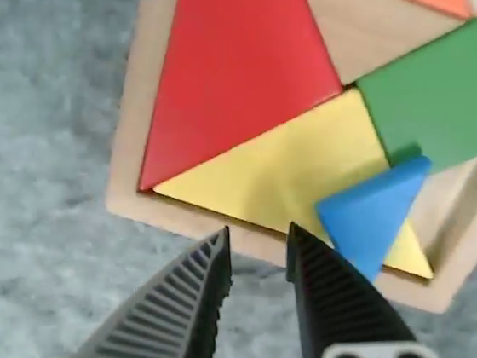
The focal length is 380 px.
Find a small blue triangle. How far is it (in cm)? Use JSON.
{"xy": [372, 211], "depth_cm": 11.5}
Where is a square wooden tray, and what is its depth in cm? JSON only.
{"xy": [127, 140], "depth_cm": 11.8}
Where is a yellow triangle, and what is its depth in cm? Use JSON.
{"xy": [290, 170], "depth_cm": 12.0}
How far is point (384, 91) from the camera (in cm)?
11.1
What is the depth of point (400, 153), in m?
0.117
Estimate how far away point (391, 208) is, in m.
0.114
